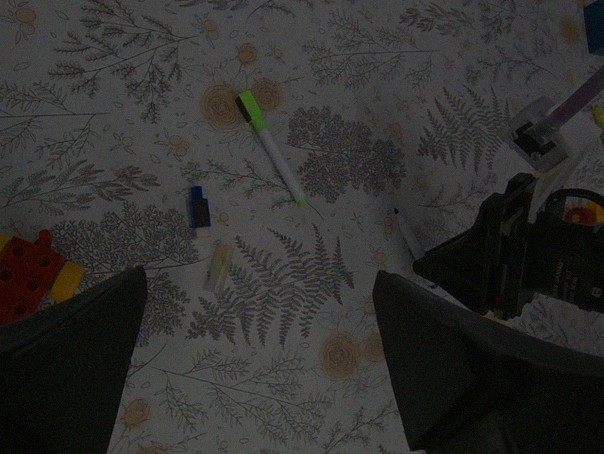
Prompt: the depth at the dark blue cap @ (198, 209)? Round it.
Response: Around 31cm.

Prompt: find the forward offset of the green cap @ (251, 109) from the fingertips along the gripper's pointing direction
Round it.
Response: Around 21cm.

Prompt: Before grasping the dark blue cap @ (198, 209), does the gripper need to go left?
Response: Yes.

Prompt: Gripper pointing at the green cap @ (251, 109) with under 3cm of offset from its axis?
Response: No.

